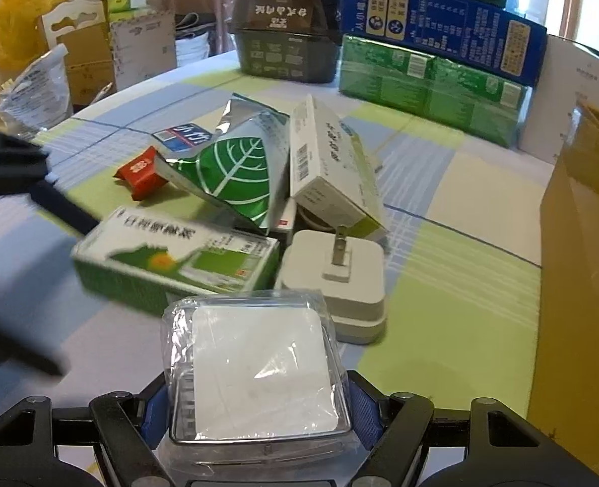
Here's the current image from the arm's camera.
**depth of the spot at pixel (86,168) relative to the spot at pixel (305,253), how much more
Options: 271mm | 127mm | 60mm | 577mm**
127mm

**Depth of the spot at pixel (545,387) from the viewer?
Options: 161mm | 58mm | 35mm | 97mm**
161mm

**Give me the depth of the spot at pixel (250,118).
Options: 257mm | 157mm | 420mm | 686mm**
257mm

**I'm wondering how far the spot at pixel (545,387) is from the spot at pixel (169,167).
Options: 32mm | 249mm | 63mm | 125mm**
249mm

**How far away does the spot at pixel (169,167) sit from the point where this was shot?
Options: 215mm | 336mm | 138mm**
215mm

